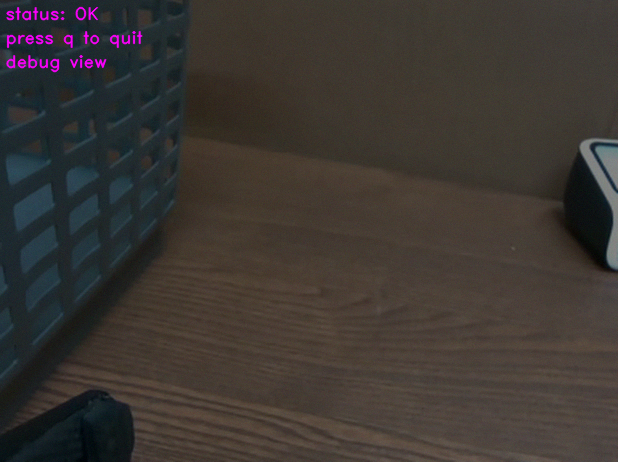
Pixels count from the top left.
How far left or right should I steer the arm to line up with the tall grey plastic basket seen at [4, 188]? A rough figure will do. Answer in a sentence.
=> I'd say 148 millimeters to the left.
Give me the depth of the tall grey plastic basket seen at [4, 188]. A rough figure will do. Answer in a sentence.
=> It's 207 millimeters away.
